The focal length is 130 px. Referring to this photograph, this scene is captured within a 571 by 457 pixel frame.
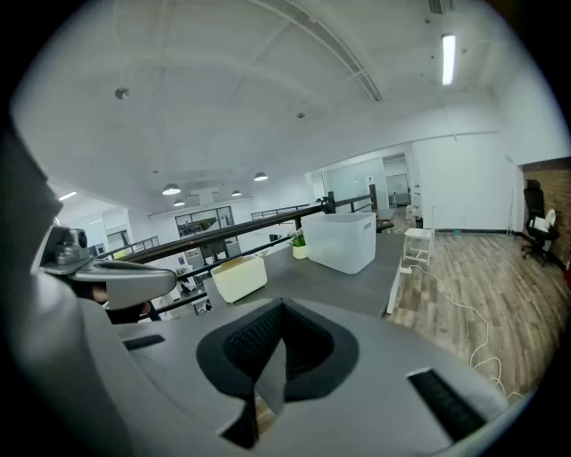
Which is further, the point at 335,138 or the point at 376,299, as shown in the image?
the point at 335,138

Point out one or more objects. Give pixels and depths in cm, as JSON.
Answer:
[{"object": "flowers", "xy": [299, 242], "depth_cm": 83.1}]

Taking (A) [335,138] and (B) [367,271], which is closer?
(B) [367,271]

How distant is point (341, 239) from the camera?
1.870 ft

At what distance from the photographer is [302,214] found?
133.6 cm

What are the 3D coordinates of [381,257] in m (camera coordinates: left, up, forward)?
(-0.526, -0.165, 0.626)

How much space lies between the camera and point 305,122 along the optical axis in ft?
11.587

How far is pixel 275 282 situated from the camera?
0.628 metres

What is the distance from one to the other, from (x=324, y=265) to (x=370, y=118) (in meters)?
4.041

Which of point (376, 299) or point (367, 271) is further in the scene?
point (367, 271)

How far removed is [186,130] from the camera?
2418 millimetres

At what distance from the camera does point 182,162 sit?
11.481 feet

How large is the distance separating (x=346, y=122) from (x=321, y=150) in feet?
3.584

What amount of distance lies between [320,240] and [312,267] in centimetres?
15.5

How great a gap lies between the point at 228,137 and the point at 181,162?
5.820 ft

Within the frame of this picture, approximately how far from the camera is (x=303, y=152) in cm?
418.2

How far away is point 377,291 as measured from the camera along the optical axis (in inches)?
16.05

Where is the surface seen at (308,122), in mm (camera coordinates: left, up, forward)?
(-758, 3225, 3539)
